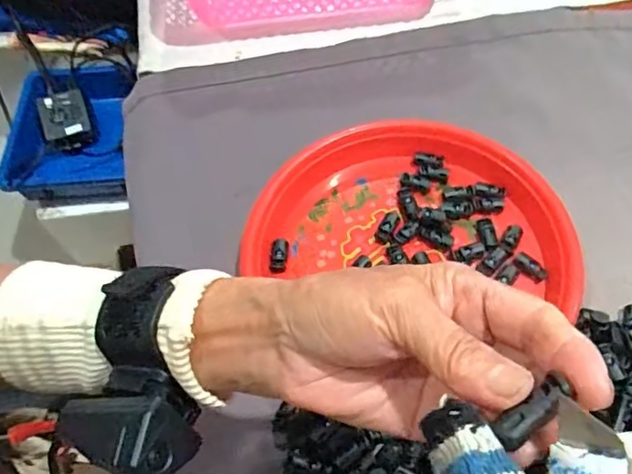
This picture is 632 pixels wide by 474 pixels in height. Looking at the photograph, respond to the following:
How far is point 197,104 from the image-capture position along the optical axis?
22.25 inches

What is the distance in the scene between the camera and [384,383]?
0.721 feet

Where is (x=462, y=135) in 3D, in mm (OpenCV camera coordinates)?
(129, -89, 486)

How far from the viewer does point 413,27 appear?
1.964 feet

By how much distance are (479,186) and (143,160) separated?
1.121ft

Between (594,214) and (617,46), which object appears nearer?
(594,214)

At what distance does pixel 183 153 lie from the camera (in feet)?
1.910

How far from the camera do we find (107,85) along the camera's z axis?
39.64 inches

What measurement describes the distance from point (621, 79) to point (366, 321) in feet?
1.562

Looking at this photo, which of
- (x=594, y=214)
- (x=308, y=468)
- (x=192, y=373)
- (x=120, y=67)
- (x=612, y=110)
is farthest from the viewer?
(x=120, y=67)

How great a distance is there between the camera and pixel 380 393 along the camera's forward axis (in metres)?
0.217

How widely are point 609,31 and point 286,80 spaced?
0.340 m

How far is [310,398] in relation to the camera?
0.220 metres

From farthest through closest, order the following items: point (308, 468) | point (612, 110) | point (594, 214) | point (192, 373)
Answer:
1. point (612, 110)
2. point (594, 214)
3. point (308, 468)
4. point (192, 373)

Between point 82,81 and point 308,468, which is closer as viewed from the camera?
point 308,468

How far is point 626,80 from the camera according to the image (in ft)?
1.744

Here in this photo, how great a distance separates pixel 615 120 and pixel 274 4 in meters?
0.362

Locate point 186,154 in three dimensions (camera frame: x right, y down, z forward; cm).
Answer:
(-13.3, -8.5, 58.3)

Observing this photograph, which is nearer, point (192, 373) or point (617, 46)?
point (192, 373)

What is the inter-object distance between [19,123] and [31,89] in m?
0.070

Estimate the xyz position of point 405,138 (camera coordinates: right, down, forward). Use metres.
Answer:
(0.081, -0.089, 0.499)

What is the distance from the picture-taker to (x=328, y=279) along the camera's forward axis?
215 mm
